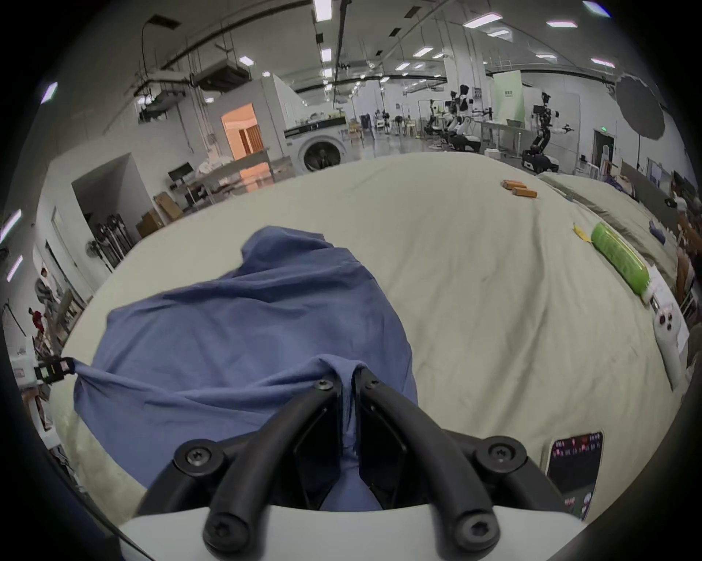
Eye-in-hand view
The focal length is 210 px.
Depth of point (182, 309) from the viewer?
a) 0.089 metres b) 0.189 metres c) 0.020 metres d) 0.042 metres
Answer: b
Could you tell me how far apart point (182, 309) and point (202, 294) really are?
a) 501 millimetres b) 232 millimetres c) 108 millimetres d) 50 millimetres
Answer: d
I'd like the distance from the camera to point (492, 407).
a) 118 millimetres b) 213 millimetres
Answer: a
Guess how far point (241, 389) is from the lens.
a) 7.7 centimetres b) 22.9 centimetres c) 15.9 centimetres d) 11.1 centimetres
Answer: d
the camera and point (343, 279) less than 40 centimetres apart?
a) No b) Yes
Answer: b
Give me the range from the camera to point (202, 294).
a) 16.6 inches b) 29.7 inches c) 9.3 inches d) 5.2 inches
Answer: c
